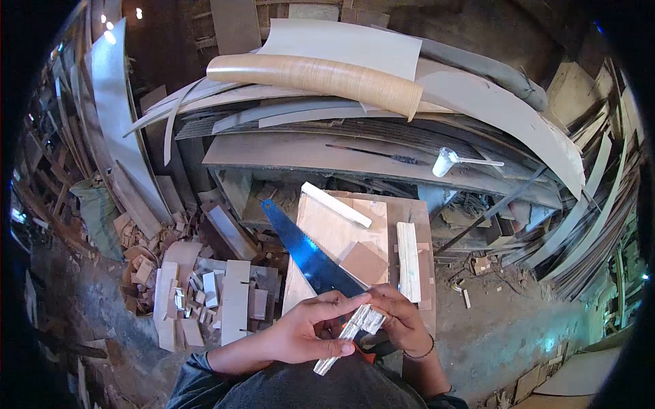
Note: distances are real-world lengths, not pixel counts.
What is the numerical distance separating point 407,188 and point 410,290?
0.791m

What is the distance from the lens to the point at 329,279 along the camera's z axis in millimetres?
479

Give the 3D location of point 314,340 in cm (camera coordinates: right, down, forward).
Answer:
(-2.1, 14.8, 20.7)

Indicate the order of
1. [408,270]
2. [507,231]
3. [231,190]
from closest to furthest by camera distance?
[408,270] → [231,190] → [507,231]

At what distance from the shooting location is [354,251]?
0.514 metres

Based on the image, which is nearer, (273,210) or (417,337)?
(417,337)

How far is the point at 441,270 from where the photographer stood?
57.98 inches

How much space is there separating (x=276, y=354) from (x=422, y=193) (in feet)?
3.389

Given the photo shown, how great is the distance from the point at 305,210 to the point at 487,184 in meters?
0.729

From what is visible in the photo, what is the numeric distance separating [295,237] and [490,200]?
4.149 feet

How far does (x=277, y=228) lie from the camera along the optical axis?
1.765 ft

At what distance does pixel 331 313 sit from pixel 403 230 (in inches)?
15.62

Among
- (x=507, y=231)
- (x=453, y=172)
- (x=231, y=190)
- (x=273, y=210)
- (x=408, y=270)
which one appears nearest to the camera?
(x=408, y=270)

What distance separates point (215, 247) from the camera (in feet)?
4.351

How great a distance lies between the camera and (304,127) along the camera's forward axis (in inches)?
26.05

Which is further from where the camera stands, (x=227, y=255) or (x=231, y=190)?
(x=227, y=255)

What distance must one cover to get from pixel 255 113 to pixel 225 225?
1.074 m

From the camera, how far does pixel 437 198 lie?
88.1 centimetres

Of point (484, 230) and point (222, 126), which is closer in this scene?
point (222, 126)

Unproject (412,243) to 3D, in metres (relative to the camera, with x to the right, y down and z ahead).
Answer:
(0.218, 0.087, 0.542)

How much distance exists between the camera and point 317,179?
1037 millimetres

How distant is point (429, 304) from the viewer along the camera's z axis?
46.8 centimetres

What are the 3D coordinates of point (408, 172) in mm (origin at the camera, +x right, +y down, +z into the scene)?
(252, -129, 656)
